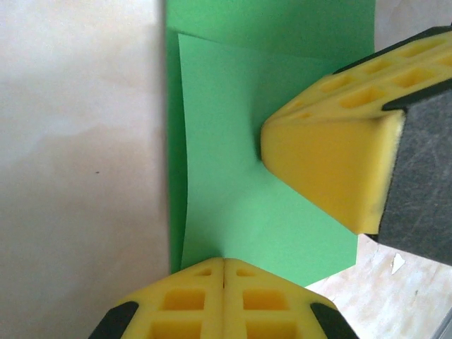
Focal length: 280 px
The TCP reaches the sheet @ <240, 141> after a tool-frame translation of 0.005 m to the right, 0.041 m up and 0.016 m forward.
